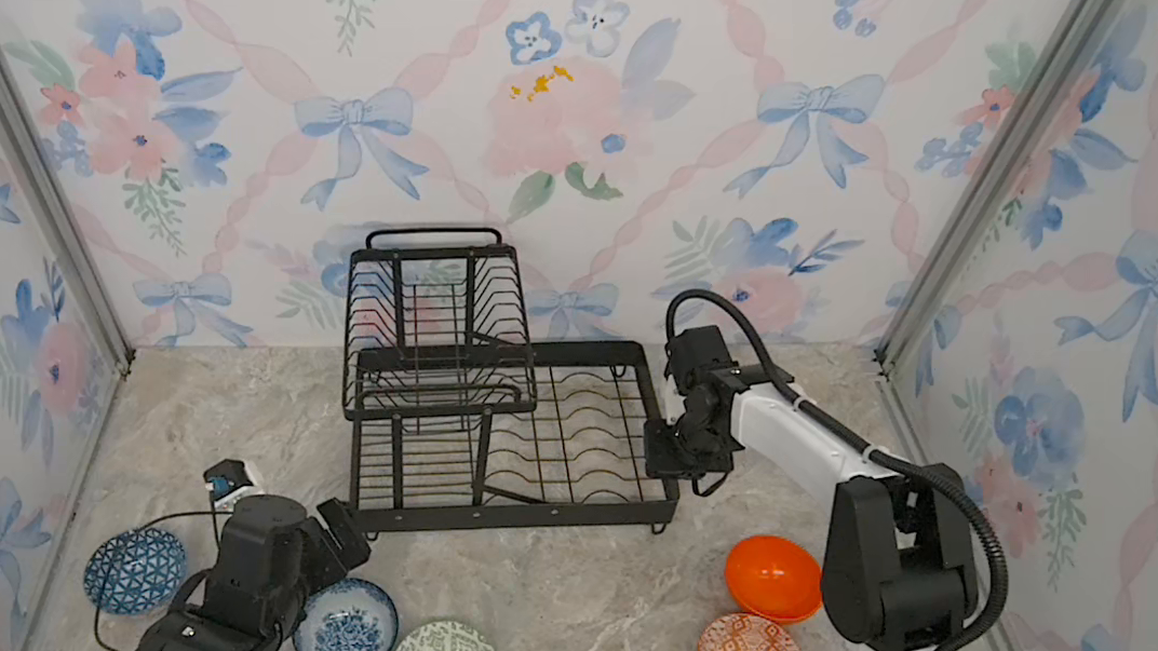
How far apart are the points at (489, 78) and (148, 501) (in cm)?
68.2
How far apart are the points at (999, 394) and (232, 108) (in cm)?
101.6
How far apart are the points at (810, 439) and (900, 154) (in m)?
0.561
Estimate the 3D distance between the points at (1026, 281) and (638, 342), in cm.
46.5
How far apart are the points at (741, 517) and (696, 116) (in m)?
0.502
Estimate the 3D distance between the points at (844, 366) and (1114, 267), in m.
0.391
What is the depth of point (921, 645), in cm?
61.0
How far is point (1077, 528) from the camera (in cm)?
89.5
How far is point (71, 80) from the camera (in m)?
0.934
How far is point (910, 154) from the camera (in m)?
1.010
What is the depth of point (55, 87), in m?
0.940
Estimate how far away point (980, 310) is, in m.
1.063
